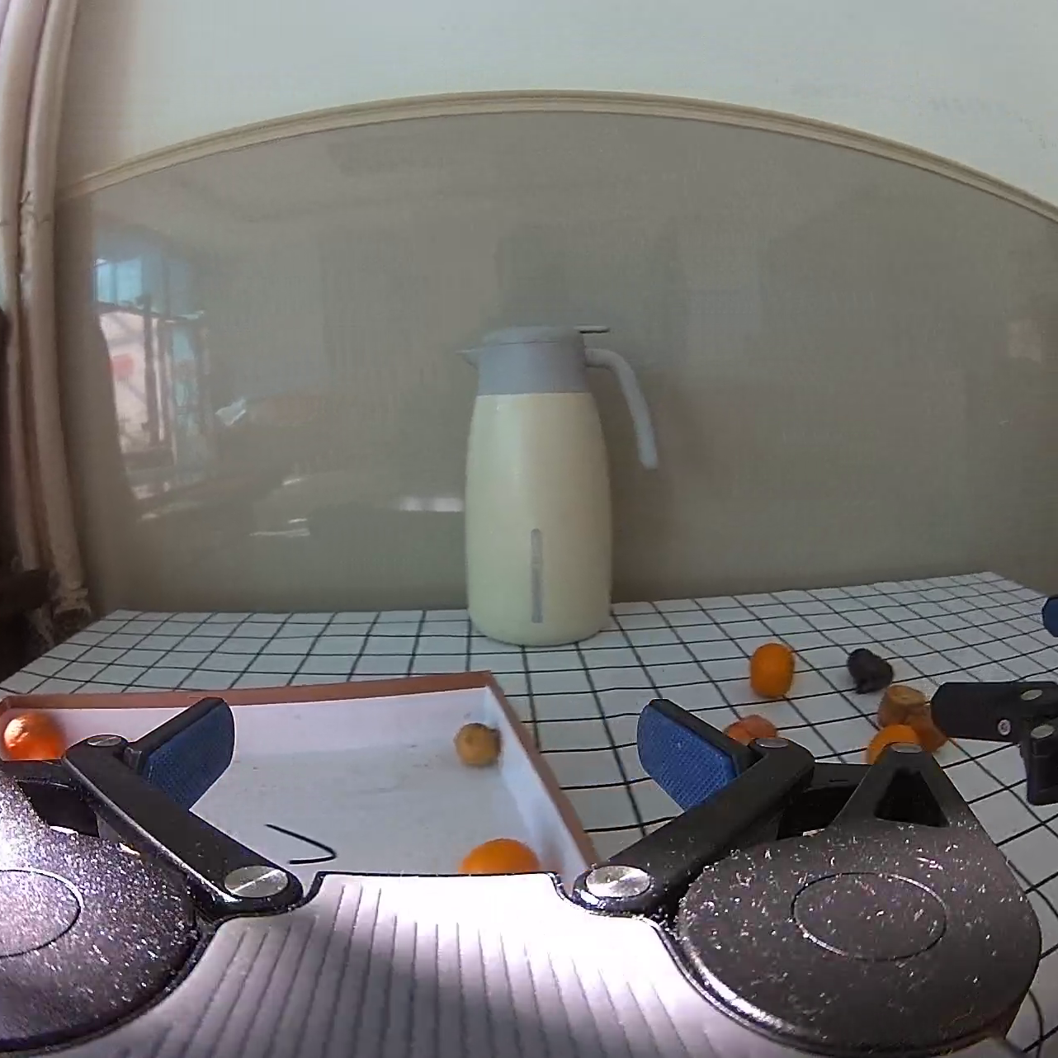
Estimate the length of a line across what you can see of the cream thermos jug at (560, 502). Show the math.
Actual size ~ 26.9 cm
Edges: (558, 326), (562, 642)
Size in the image = sqrt((562 - 558)**2 + (642 - 326)**2) = 316 px
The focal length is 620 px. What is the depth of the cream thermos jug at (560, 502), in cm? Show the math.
Depth = focal length * actual size / size in the image = 620 * 26.9 / 316 = 52.8 cm
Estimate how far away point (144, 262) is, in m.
0.617
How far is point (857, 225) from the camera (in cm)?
53.7
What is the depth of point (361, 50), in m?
0.555
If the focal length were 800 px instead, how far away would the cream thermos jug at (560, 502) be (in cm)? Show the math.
Depth = focal length * actual size / size in the image = 800 * 26.9 / 316 = 68.1 cm
